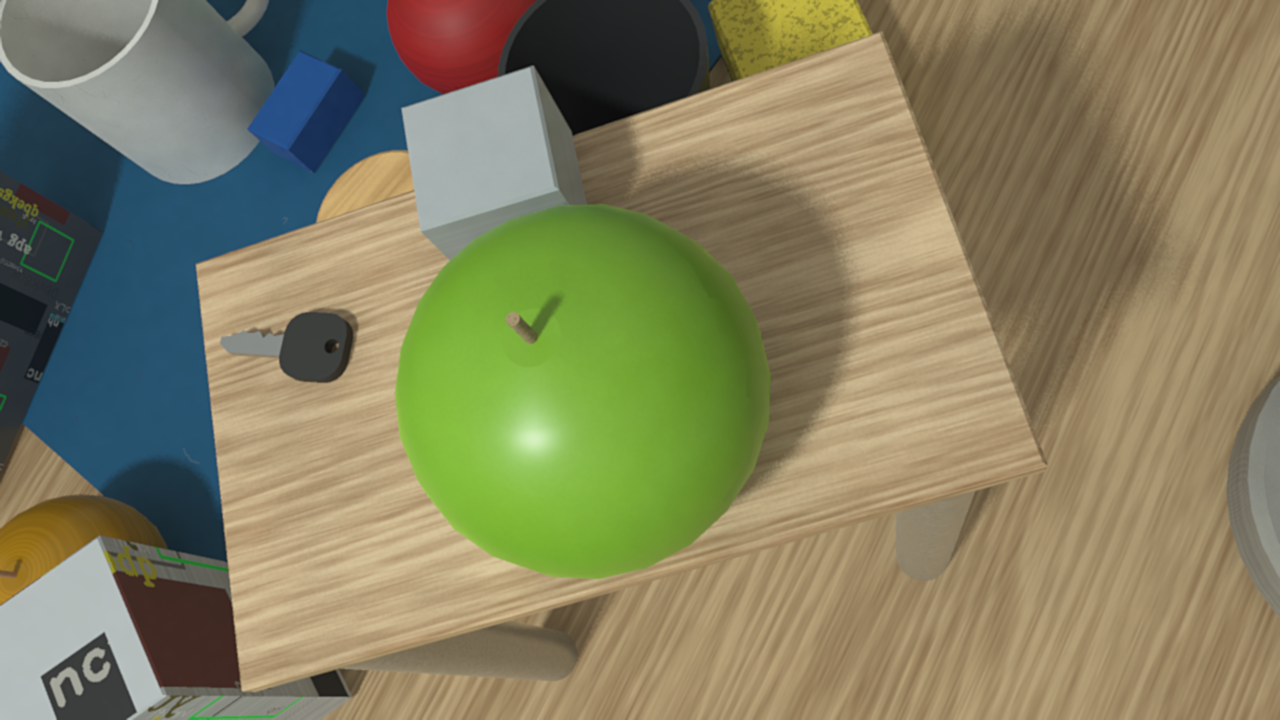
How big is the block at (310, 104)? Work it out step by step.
Real span ≈ 5.1 cm
Edges: (278, 154), (336, 67)
Apparent span = sqrt((336 - 278)^2 + (154 - 67)^2) = 105 px
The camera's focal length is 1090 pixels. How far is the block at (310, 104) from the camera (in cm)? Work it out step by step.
Depth = focal length * real span / apparent span = 1090 * 5.1 / 105 = 52.9 cm
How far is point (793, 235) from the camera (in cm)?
26.7
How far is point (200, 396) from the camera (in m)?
0.527
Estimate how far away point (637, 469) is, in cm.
19.5
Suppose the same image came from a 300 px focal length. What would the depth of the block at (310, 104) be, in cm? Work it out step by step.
Depth = focal length * real span / apparent span = 300 * 5.1 / 105 = 14.6 cm
